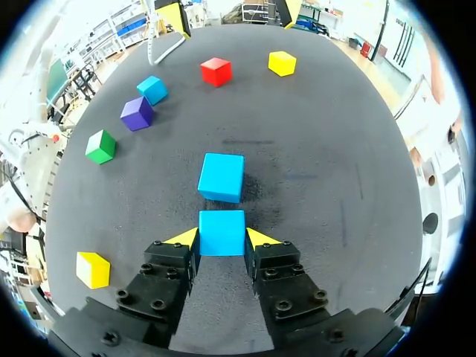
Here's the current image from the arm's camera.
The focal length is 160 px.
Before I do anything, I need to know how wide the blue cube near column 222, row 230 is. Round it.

A grasp on the blue cube near column 222, row 230 requires a jaw opening of about 3 cm.

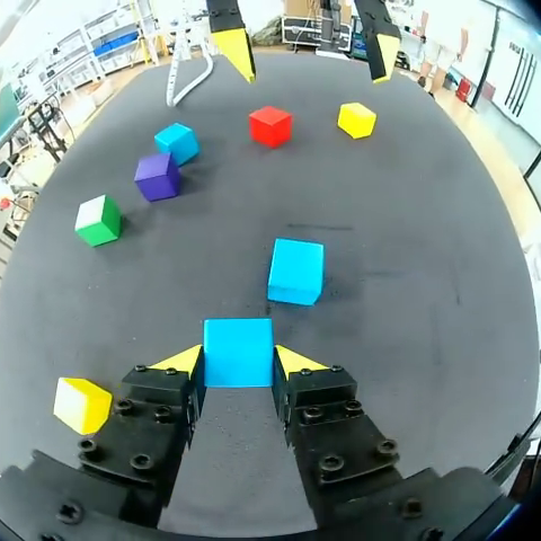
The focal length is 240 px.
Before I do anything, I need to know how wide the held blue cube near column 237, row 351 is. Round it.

A grasp on the held blue cube near column 237, row 351 requires a jaw opening of about 3 cm.

